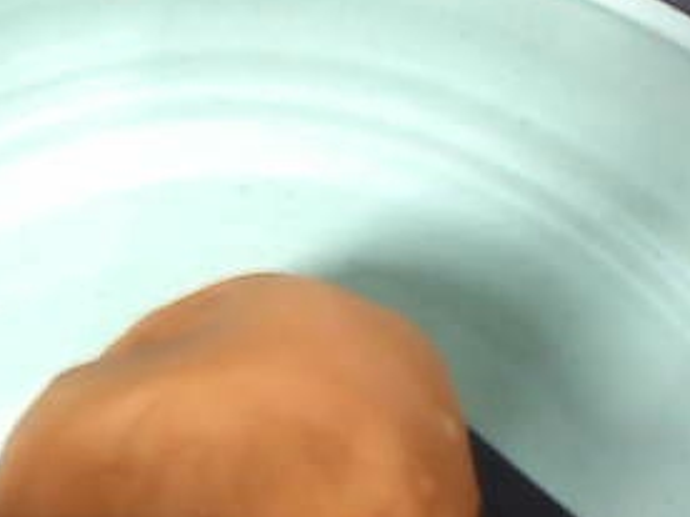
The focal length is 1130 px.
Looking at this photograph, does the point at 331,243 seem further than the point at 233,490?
Yes

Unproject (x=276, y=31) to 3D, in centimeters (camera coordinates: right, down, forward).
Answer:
(-0.9, -2.9, 14.2)

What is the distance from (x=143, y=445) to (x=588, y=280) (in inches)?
2.92

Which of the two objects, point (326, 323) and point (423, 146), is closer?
point (326, 323)

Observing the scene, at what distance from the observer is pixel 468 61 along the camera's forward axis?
14.0 centimetres

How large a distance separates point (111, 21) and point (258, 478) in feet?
0.248

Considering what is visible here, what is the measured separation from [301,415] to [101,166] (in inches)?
2.74

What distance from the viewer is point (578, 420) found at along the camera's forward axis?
14.5 centimetres

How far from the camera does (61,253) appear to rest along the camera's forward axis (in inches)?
5.84

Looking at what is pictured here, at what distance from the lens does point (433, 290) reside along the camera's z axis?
0.146m

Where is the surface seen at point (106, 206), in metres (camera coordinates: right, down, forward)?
(-0.032, -0.007, 0.148)

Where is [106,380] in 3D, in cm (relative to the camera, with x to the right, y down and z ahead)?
(-2.0, 1.0, 9.3)

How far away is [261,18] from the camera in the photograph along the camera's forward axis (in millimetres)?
141

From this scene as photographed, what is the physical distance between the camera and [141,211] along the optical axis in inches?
5.83

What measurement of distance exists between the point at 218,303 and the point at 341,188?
0.041 m

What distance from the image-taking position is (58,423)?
9.1 cm

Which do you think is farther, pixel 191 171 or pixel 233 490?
pixel 191 171

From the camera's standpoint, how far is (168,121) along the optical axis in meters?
0.147

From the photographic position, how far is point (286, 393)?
90 mm

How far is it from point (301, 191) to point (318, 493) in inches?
2.59

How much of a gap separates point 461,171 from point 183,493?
0.233 feet
